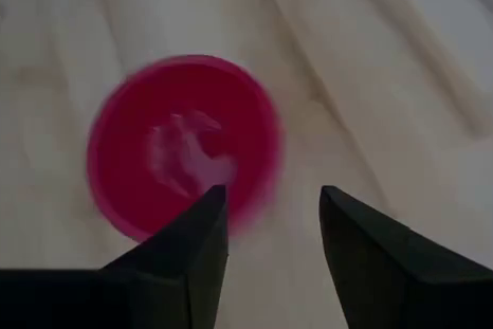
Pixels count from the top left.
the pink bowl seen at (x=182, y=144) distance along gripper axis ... 12 cm
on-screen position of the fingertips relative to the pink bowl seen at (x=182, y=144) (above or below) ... below
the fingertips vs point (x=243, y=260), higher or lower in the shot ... higher
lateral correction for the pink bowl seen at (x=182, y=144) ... left
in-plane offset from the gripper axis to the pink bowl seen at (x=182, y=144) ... 5 cm left / 3 cm down
